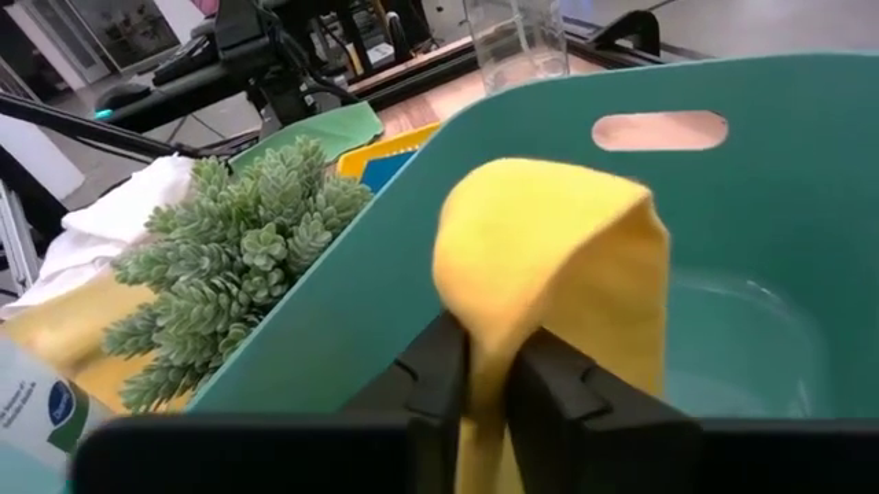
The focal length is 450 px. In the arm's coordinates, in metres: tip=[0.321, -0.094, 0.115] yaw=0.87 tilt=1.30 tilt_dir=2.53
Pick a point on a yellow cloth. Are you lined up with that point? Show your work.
Yellow cloth: at (558, 261)
Where the gripper would land if lowered straight down: (483, 326)
Gap right in the image ≈ 0.021 m
Gap up in the image ≈ -0.009 m (measured in the arm's xy plane; from this camera angle, the point appears above the landing spot)
Image right, in the arm's axes = (cos(yaw), sin(yaw)) = (cos(0.87), sin(0.87)) = (0.645, 0.764)
Image up, in the arm's axes = (-sin(yaw), cos(yaw)) = (-0.764, 0.645)
Move = gap right * image right + gap up * image up = 0.021 * (0.645, 0.764) + (-0.009) * (-0.764, 0.645) = (0.020, 0.010) m
Target = tip + move = (0.321, -0.094) + (0.020, 0.010) = (0.341, -0.084) m
Length of the move = sqrt(0.020^2 + 0.010^2) = 0.022 m
Lined up (within 0.02 m)? 0.022 >= 0.02, so no
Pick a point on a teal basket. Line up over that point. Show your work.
Teal basket: at (769, 235)
Where the gripper would land if lowered straight down: (483, 326)
Gap right in the image ≈ 0.127 m
Gap up in the image ≈ 0.096 m
Image right, in the arm's axes = (cos(yaw), sin(yaw)) = (cos(0.87), sin(0.87)) = (0.645, 0.764)
Image up, in the arm's axes = (-sin(yaw), cos(yaw)) = (-0.764, 0.645)
Move = gap right * image right + gap up * image up = 0.127 * (0.645, 0.764) + 0.096 * (-0.764, 0.645) = (0.009, 0.159) m
Target = tip + move = (0.321, -0.094) + (0.009, 0.159) = (0.330, 0.065) m
Length of the move = sqrt(0.009^2 + 0.159^2) = 0.159 m
Lined up to begin with (within 0.02 m)? 0.159 >= 0.02, so no
